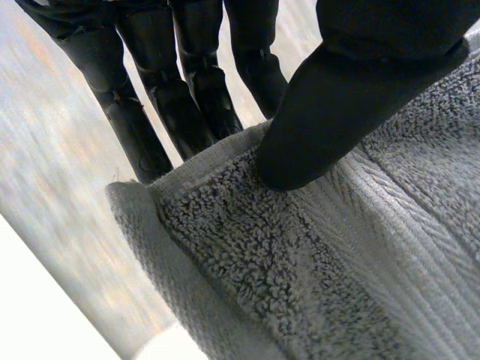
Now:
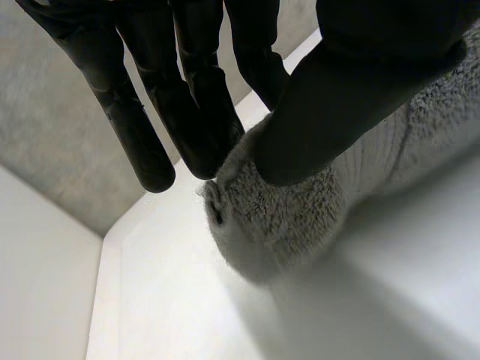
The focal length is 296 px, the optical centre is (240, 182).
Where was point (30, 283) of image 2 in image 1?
out of view
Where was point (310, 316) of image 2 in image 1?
out of view
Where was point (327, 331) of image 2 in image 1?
out of view
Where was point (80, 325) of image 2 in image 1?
out of view
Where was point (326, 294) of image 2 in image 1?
out of view
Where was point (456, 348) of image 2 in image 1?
out of view
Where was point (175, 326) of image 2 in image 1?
out of view
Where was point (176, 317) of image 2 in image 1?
out of view
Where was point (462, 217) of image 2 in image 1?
out of view
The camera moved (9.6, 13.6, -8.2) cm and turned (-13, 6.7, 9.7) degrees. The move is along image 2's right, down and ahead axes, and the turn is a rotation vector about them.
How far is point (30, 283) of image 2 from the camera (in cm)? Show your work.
In image 1: out of view, so can't triangulate
Depth ~ 42.9 cm
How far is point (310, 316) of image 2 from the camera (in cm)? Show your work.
In image 1: out of view, so can't triangulate
Depth ~ 20.9 cm
